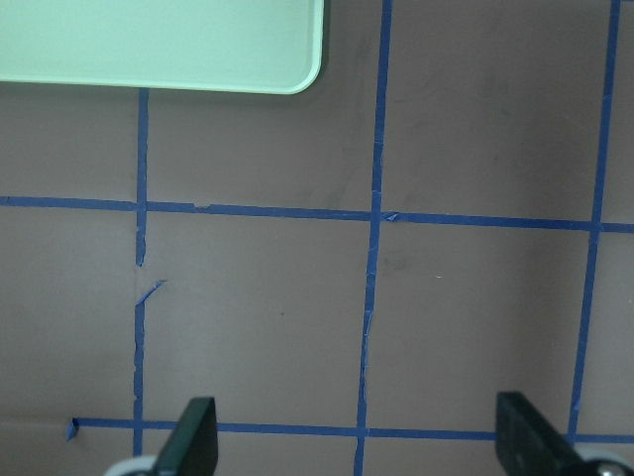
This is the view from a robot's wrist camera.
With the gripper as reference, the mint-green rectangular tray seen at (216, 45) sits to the left.
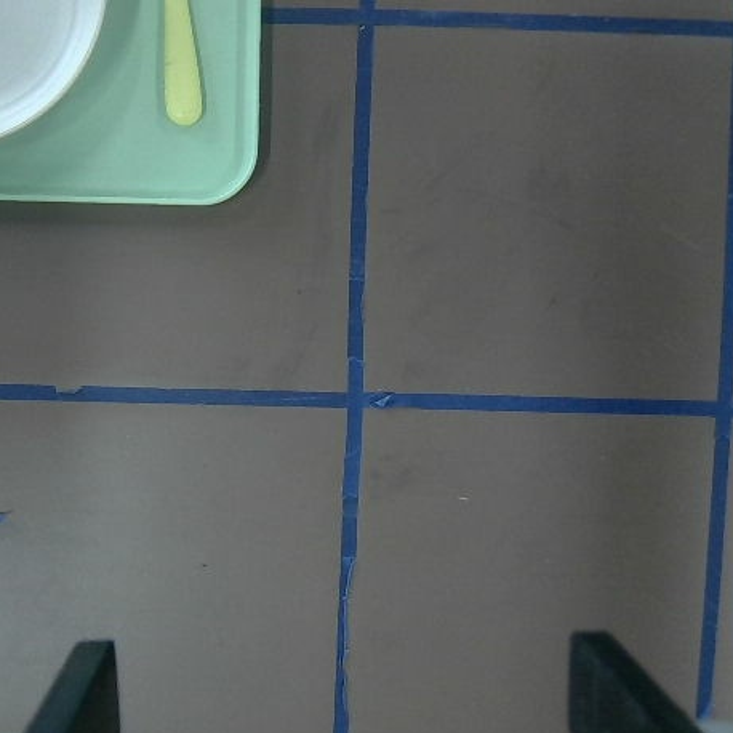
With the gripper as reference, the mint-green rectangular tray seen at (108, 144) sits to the left.
